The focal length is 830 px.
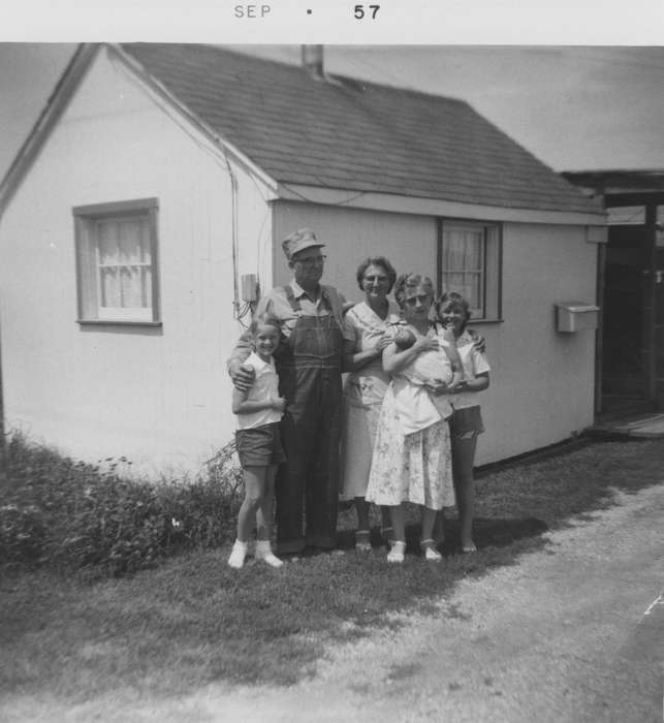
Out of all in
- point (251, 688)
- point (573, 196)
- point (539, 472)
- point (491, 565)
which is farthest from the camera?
point (573, 196)

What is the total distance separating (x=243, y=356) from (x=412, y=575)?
150cm

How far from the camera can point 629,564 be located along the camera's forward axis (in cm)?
483

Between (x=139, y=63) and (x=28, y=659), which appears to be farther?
(x=139, y=63)

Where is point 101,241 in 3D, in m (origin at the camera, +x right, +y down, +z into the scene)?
(-1.94, -1.01, 7.01)

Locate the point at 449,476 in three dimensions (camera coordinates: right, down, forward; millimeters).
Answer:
(672, 657, 4750)

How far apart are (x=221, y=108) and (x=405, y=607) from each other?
152 inches

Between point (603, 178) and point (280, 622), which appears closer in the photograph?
point (280, 622)

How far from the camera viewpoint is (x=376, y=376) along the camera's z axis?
4840 mm

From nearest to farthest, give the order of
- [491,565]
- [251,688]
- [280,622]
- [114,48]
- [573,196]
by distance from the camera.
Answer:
[251,688], [280,622], [491,565], [114,48], [573,196]

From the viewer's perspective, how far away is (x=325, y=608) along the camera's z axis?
13.3ft

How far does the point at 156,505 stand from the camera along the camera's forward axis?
5066 mm

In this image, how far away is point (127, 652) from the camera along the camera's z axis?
357cm

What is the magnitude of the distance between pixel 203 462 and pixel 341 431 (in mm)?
1727

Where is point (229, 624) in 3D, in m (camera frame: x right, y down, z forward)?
(-0.47, 1.22, 3.86)

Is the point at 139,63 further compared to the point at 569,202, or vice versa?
the point at 569,202

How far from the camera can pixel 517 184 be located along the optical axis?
8125 millimetres

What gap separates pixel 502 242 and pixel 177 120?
322 cm

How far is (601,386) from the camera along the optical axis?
33.4ft

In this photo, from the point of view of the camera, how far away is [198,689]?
327 centimetres

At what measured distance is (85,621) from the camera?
391cm

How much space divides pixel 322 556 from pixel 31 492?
6.39 ft

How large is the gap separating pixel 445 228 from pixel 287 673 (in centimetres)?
472
